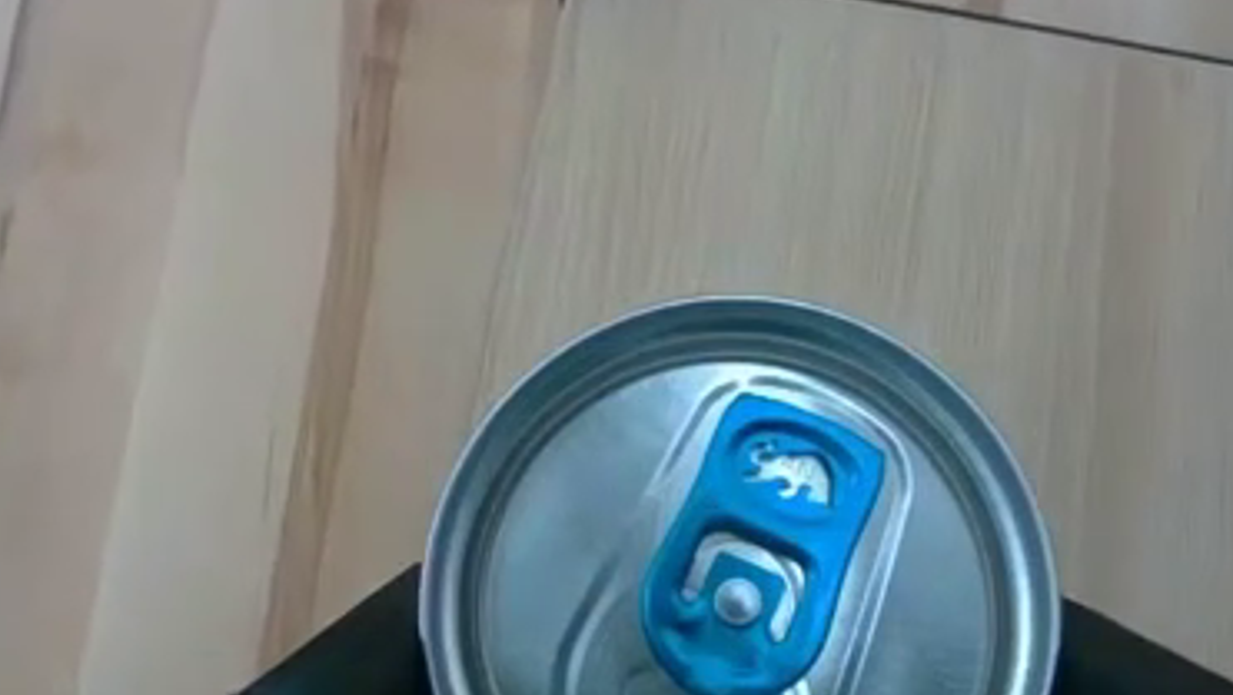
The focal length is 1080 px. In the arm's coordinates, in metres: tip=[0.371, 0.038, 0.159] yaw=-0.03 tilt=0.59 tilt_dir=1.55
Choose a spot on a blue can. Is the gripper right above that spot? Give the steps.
Blue can: at (736, 610)
Going straight down, the gripper lands at: (720, 613)
Offset right in the picture: about -0.001 m
Offset up in the picture: about -0.001 m
Picture right, in the arm's axes = (cos(yaw), sin(yaw)) = (cos(-0.03), sin(-0.03)) = (1.000, -0.030)
Picture up, in the arm's axes = (-sin(yaw), cos(yaw)) = (0.030, 1.000)
Move = offset right * picture right + offset up * picture up = -0.001 * (1.000, -0.030) + (-0.001) * (0.030, 1.000) = (-0.001, -0.001) m
Goal = tip + move = (0.371, 0.038) + (-0.001, -0.001) = (0.370, 0.037) m
Distance to move = sqrt((-0.001)^2 + (-0.001)^2) = 0.001 m
Lined up (within 0.02 m)? 0.001 < 0.02, so yes
